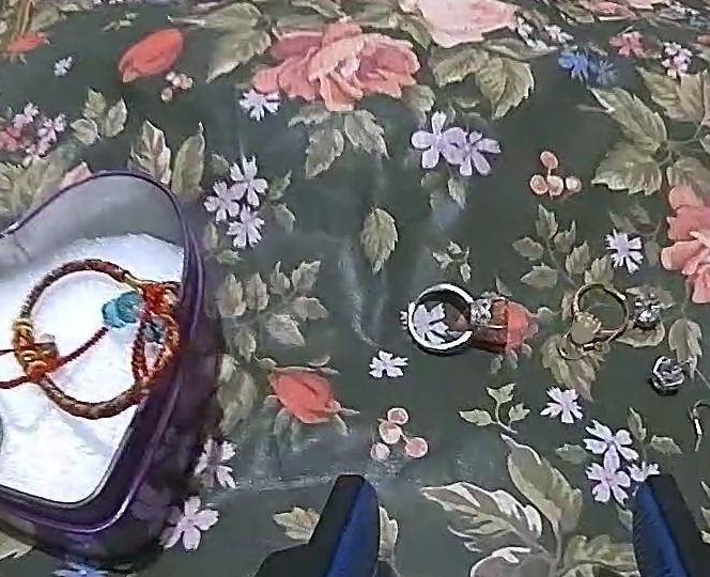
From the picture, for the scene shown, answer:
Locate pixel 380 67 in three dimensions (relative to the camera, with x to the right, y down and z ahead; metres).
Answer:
(0.007, -0.080, 0.229)

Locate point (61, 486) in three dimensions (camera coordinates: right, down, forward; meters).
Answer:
(-0.064, 0.039, 0.125)

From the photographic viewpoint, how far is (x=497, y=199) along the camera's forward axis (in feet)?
0.68

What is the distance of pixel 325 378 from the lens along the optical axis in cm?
18.0

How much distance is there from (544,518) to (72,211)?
0.15m

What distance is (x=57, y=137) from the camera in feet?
0.76

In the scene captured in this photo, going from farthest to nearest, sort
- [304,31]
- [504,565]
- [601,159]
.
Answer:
[304,31]
[601,159]
[504,565]

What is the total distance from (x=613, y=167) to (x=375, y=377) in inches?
4.47

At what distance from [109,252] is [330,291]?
0.07 metres

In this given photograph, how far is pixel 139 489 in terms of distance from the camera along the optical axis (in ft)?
0.44

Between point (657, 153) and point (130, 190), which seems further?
point (657, 153)

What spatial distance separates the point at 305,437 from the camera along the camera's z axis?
0.545 ft

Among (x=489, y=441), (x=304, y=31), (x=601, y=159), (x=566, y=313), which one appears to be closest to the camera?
(x=489, y=441)

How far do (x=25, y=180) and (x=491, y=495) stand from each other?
0.20 m

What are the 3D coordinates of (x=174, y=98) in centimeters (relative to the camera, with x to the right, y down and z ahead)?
(-6.8, -6.8, 22.9)

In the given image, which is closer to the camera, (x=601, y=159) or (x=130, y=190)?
(x=130, y=190)

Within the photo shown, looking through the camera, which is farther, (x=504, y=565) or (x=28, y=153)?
(x=28, y=153)

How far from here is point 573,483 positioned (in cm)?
15.6

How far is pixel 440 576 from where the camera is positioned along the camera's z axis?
14.3 cm

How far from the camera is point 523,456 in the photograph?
6.36 inches

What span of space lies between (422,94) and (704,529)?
164 millimetres

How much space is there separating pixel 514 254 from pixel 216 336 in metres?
0.10

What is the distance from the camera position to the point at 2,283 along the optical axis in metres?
0.17
